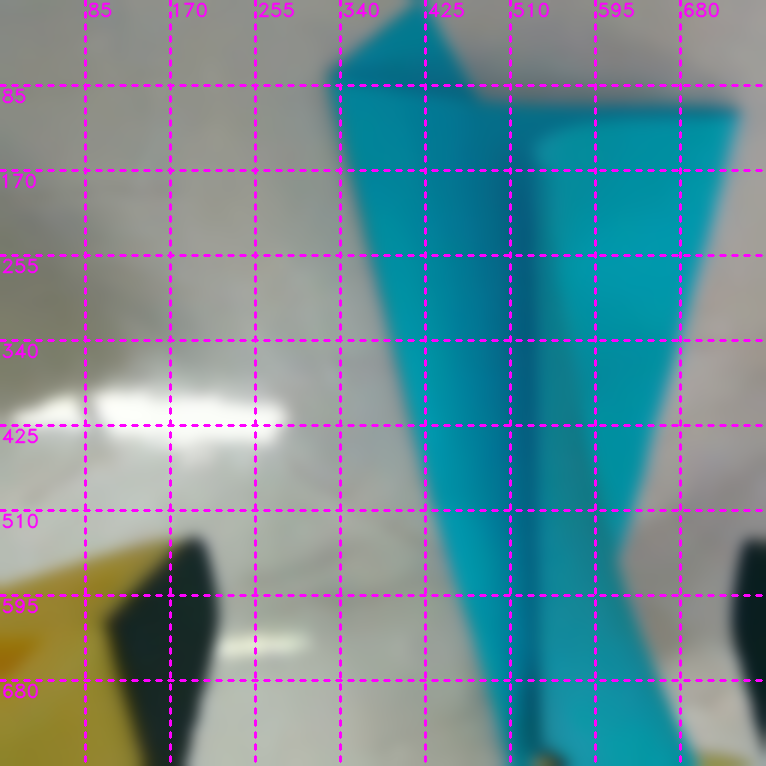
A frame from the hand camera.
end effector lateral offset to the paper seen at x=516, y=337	right by 0.3 inches
